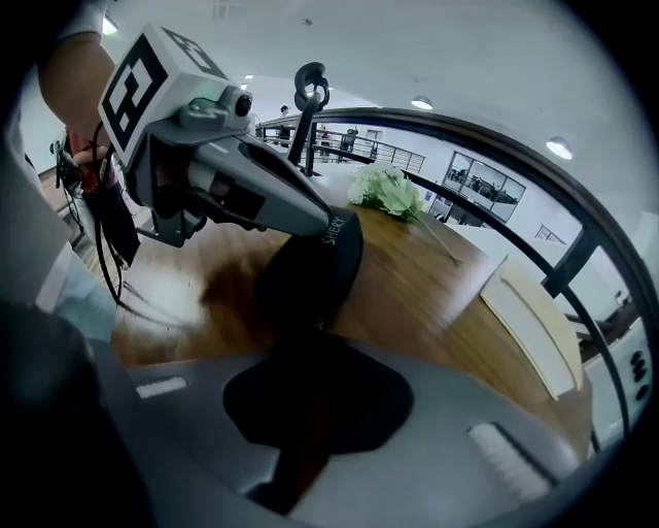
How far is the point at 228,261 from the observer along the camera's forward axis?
0.159m

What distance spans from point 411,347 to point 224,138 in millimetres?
216

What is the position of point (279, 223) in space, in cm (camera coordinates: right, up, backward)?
(-3.2, 2.5, -10.0)

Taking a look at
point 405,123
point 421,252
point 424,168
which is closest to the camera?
point 421,252

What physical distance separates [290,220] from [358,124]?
78.9 cm

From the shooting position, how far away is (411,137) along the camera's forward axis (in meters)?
4.073

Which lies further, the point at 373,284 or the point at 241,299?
the point at 373,284

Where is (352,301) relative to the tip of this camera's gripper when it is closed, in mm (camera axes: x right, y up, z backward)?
(31, 14, -39)

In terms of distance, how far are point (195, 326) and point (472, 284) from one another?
338mm

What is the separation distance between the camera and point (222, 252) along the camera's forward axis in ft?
0.551

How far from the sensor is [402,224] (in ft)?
0.925

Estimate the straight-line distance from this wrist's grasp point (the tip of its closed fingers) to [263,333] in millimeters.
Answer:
44

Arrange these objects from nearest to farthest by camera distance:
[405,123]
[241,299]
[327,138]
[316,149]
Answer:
1. [241,299]
2. [405,123]
3. [316,149]
4. [327,138]

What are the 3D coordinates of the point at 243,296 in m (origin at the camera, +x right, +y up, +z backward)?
(-0.077, -0.033, -0.131)

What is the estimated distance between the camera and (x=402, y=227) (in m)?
0.273

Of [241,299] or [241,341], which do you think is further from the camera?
[241,299]

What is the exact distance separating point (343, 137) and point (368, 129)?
1.097m

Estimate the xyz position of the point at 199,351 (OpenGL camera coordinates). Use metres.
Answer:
(-0.099, -0.070, -0.089)

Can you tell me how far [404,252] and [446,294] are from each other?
0.272 feet

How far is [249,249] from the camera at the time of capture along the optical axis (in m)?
0.178

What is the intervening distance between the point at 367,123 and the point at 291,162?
39.9 cm

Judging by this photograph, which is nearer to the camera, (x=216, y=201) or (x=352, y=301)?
(x=216, y=201)

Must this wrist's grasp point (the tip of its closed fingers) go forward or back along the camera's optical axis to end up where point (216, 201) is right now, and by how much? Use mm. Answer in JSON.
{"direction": "back", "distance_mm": 24}

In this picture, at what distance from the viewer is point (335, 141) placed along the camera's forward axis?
3827 millimetres

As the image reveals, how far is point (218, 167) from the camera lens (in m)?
0.067

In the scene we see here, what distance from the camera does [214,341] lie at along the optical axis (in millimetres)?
98

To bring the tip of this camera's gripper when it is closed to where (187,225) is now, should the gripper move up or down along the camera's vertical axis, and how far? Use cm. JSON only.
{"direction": "up", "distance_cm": 8.2}
